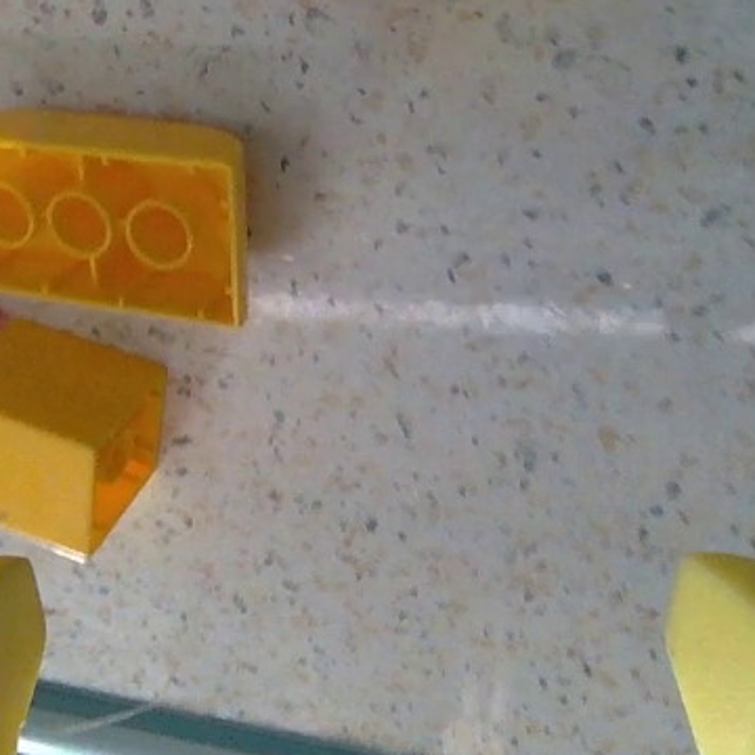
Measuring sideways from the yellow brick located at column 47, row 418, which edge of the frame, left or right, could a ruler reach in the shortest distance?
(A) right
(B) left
(B) left

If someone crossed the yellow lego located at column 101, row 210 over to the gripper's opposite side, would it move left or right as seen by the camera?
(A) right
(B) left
(A) right

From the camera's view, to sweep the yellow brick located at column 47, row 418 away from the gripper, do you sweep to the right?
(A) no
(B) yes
(A) no

